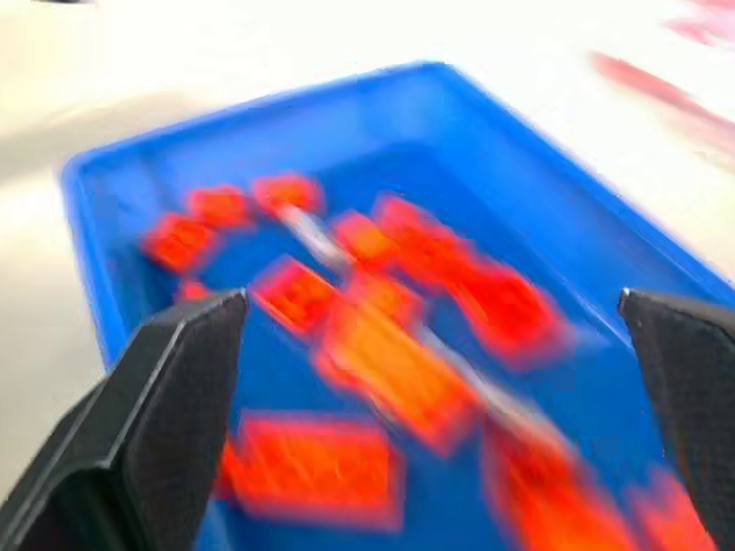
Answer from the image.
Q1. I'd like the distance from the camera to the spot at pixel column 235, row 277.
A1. 25.8 cm

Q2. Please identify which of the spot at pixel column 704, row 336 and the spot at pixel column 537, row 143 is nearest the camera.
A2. the spot at pixel column 704, row 336

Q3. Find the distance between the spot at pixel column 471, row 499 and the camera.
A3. 18.5 cm

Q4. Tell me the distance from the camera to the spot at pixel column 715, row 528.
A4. 7.8 cm

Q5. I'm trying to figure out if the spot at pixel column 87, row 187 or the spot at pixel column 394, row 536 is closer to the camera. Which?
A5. the spot at pixel column 394, row 536

